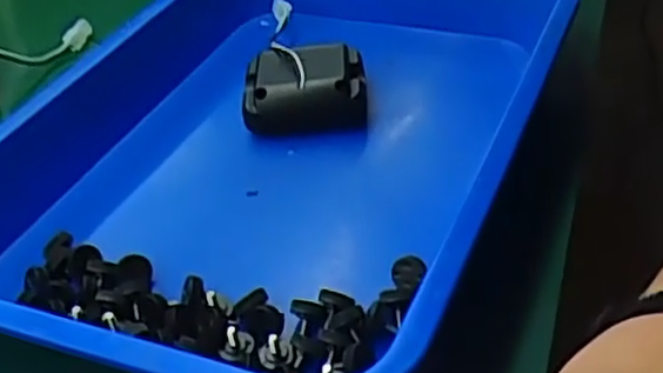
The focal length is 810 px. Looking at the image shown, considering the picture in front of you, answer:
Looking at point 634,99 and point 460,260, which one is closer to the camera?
point 460,260

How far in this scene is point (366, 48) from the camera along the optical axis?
1.839ft

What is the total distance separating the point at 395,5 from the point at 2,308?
0.344 metres

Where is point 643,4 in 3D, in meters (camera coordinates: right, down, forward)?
(0.347, -0.203, 0.878)

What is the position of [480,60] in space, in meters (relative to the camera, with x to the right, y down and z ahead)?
(0.100, -0.084, 0.537)

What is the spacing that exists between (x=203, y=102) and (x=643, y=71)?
1.877ft

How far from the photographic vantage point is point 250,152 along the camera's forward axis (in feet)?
1.623

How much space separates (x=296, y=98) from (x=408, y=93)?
0.267 feet

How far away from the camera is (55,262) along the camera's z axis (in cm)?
40.4

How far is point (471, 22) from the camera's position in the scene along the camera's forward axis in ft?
1.809

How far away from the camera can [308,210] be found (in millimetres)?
505

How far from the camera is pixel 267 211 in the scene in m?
0.511

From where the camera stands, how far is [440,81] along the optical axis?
1.718 ft

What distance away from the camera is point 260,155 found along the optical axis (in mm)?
493

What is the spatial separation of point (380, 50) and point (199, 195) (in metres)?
0.160

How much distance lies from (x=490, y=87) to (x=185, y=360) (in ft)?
0.937

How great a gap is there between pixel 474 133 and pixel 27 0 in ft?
2.500

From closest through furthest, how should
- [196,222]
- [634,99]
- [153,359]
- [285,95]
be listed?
[153,359]
[285,95]
[196,222]
[634,99]

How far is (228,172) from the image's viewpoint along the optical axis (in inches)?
19.83

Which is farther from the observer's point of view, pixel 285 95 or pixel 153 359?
pixel 285 95

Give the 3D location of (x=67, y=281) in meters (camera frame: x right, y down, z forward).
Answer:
(-0.127, 0.046, 0.404)

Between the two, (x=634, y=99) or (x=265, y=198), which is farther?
(x=634, y=99)

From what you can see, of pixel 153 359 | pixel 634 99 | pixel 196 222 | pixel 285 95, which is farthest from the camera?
pixel 634 99
